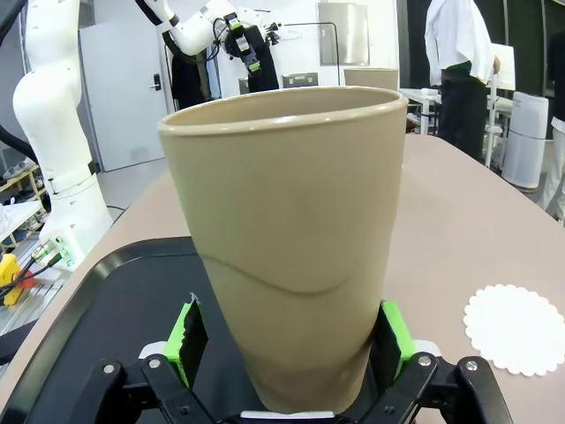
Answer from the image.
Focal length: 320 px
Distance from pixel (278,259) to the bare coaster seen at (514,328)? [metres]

Approx. 0.21m.

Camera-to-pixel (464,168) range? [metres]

Approx. 0.48m.

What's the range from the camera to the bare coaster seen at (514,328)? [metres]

Approx. 0.19m.

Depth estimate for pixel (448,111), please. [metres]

Approx. 1.76m.

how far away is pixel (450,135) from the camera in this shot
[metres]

Approx. 1.82m.

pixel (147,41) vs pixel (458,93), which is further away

Pixel (147,41).

